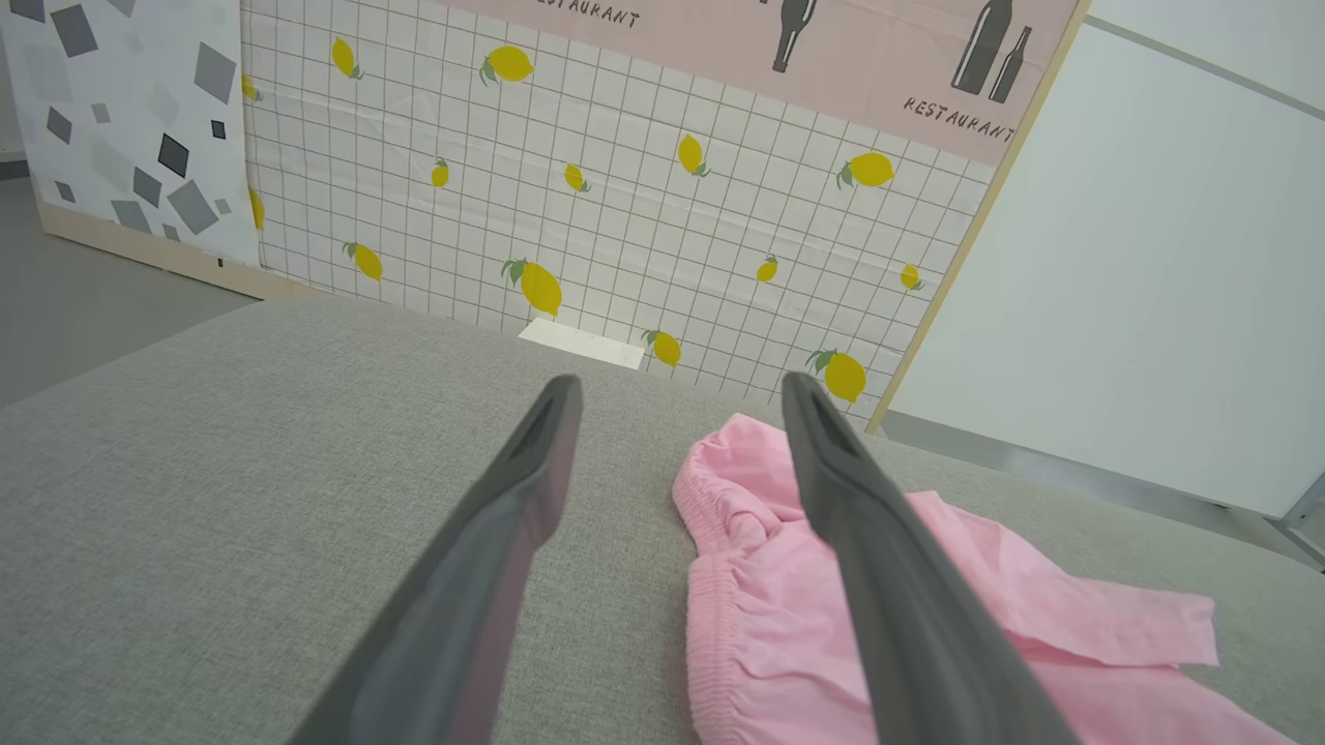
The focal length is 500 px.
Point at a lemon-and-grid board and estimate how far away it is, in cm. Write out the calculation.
Pixel: (508, 177)
Opposite edges: (245, 110), (933, 292)
Span in the image = sqrt((933 - 245)**2 + (292 - 110)**2) = 712 px
True span ~ 124.3 cm
Depth = focal length * true span / span in the image = 500 * 124.3 / 712 = 87.3 cm
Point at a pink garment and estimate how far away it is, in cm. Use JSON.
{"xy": [1106, 634], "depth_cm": 21.7}
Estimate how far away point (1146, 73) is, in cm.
76.6
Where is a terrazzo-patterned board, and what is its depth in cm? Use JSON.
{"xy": [121, 63], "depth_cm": 84.9}
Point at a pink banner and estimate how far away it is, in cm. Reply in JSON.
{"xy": [922, 68], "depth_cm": 71.9}
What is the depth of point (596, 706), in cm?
18.8
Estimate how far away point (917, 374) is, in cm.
105.1
